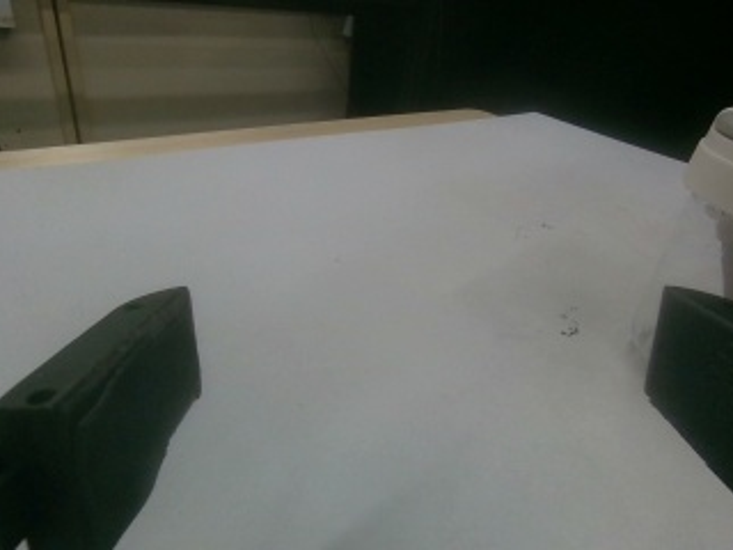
the depth at pixel (104,422)? -> I'd say 6.3 centimetres.
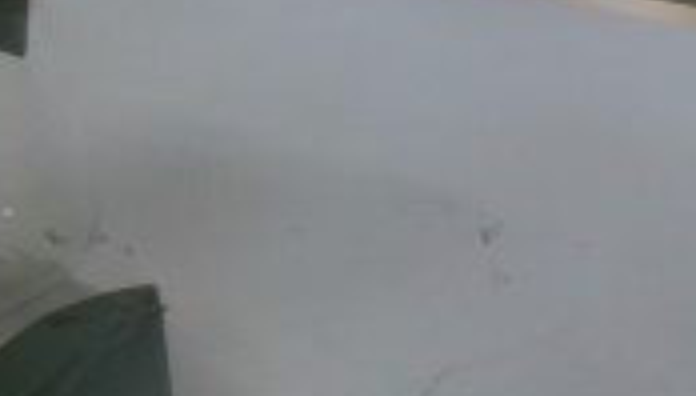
the depth at pixel (274,302)? -> I'd say 24.3 centimetres.
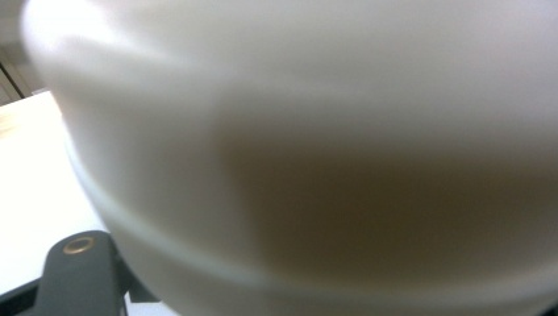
the depth at pixel (74,186)? -> I'd say 16.3 centimetres.
